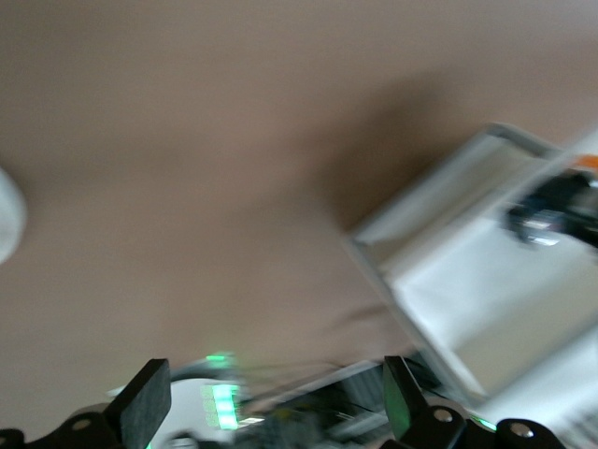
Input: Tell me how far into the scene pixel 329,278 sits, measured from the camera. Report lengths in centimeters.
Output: 60.4cm.
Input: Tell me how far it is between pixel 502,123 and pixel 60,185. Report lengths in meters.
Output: 0.561m.
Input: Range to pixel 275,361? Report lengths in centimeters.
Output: 70.9cm.
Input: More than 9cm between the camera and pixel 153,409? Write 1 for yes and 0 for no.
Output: 1
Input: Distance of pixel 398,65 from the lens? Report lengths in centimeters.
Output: 40.7cm.
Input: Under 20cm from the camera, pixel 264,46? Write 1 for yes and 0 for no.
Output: 0
